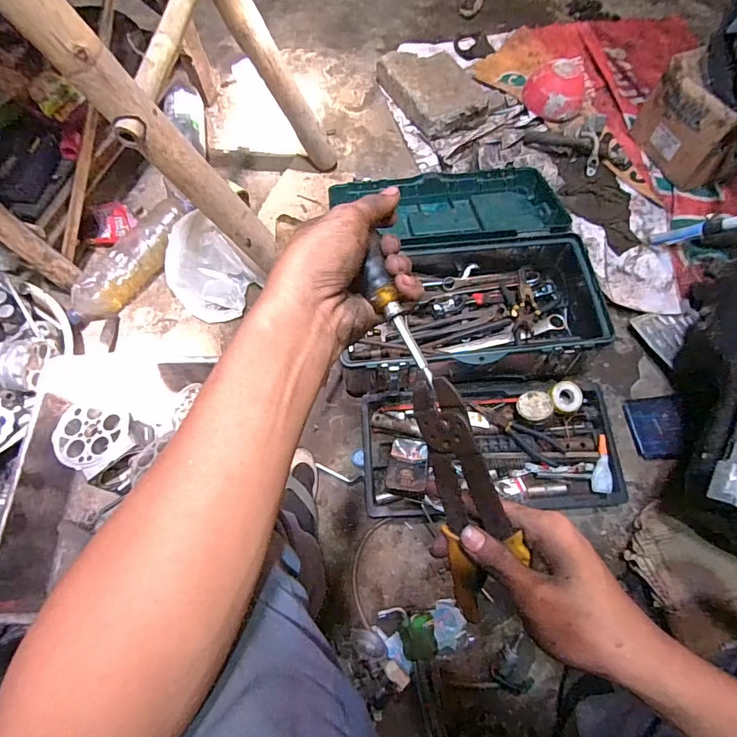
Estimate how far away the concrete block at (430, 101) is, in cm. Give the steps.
Opposite edges: (391, 51), (468, 128)
Real span ≈ 27.1 cm
Span in the image = √((468 − 391)² + (128 − 51)²) = 109 px
Focal length ≈ 460 px
Depth = focal length × real span / span in the image = 460 × 27.1 / 109 = 114.4 cm
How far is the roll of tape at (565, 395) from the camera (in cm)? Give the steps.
Opposite edges: (567, 380), (567, 414)
Real span ≈ 5.9 cm
Span in the image = 414 − 380 = 34 px
Depth = focal length × real span / span in the image = 460 × 5.9 / 34 = 79.8 cm
